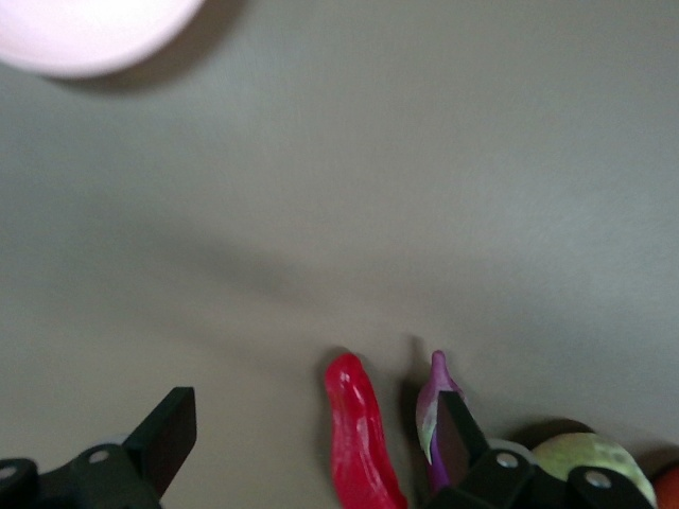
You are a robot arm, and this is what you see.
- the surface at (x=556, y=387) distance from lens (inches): 11
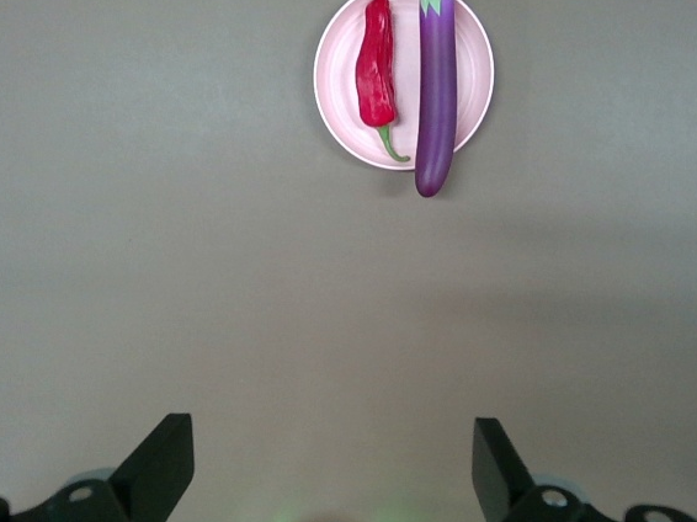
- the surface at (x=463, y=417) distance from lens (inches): 25
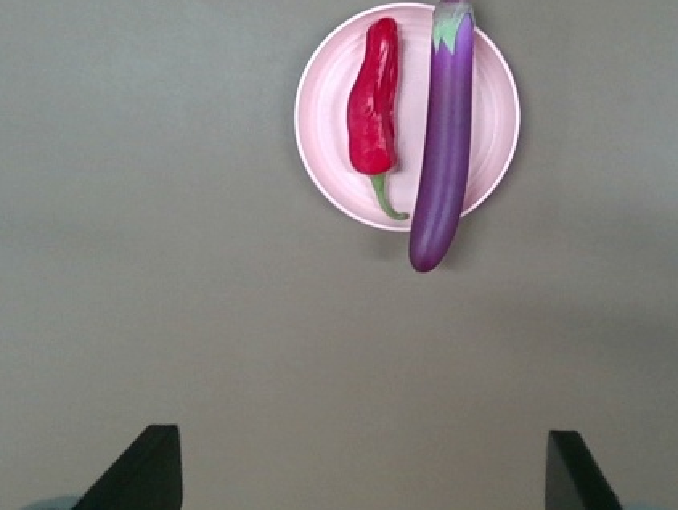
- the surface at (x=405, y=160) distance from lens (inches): 22
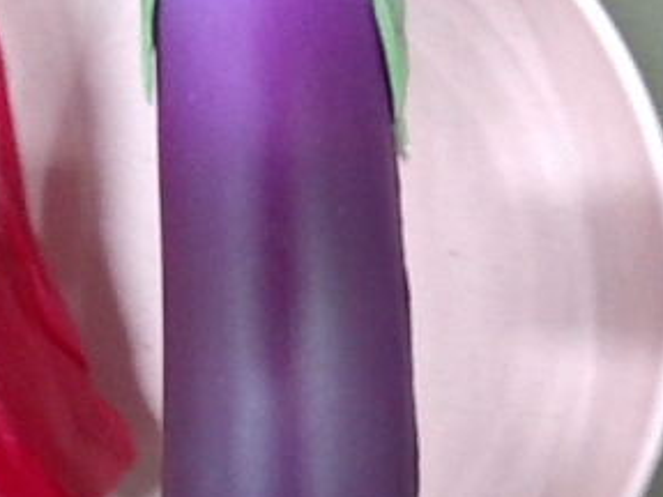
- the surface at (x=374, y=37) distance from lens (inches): 5
